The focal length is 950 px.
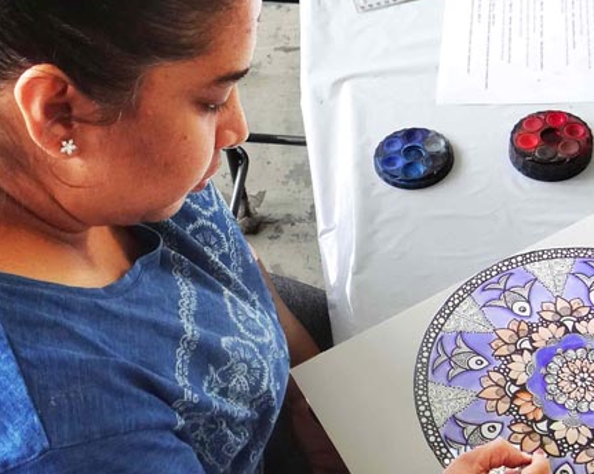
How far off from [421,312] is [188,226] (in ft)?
0.75

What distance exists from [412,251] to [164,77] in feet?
1.29

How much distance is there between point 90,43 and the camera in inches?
22.7

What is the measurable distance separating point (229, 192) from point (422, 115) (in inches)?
40.9

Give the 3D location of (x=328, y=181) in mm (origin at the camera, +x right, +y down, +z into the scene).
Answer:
(34, -60, 1021)

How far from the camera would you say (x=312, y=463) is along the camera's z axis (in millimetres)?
1034

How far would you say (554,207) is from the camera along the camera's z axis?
94cm

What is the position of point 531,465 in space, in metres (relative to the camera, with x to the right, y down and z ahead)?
(0.18, 0.18, 0.76)

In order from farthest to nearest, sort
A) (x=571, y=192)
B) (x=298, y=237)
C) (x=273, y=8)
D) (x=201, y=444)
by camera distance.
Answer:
(x=273, y=8) > (x=298, y=237) > (x=571, y=192) > (x=201, y=444)

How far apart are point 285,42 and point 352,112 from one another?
4.15ft

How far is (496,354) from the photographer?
2.78 feet

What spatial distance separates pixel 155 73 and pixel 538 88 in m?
0.55

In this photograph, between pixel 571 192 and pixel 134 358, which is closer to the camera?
pixel 134 358

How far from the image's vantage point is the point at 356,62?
42.7 inches

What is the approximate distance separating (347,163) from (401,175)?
7 cm

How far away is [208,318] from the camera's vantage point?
2.61 feet

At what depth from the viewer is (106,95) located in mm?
600

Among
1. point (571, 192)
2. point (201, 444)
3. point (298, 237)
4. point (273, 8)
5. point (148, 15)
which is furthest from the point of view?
point (273, 8)

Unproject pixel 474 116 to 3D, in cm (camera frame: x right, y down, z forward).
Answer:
(19, -13, 102)

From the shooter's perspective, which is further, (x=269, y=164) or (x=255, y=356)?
(x=269, y=164)

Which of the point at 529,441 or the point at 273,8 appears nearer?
the point at 529,441

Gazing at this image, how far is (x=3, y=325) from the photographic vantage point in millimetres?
602

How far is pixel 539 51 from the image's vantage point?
41.5 inches
